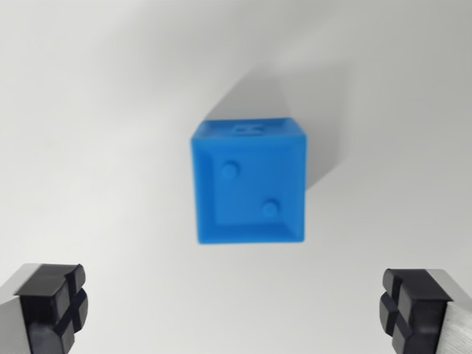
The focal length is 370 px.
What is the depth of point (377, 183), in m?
0.227
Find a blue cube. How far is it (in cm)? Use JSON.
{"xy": [248, 160], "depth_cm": 17.1}
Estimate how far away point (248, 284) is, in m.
0.247
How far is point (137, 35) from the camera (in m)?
0.203
